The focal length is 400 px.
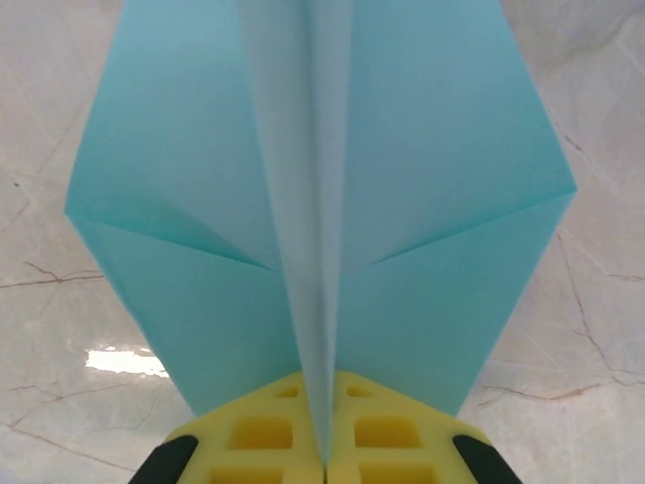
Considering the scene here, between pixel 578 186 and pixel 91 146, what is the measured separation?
0.346 feet

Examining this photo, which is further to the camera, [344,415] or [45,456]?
[45,456]

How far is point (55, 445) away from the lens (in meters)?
0.096

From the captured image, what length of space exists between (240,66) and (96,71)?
29mm

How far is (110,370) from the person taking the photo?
9.2 centimetres

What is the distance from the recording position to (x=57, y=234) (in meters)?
0.085

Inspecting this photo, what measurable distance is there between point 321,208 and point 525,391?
0.226ft

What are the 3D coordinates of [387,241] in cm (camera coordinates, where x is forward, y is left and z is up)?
(8.7, -1.5, 0.0)

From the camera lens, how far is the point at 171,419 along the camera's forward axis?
9.6 centimetres

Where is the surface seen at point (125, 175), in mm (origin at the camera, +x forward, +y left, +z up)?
(82, 40, 14)

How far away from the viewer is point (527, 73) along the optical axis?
82 mm

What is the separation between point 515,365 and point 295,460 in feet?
0.215

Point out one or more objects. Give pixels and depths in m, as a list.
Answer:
- marble tabletop (605, 332): 0.095 m
- paper plane (433, 201): 0.085 m

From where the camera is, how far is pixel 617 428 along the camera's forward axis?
10.1 cm

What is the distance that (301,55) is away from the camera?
8.0 centimetres

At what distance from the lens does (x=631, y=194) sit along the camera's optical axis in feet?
0.289
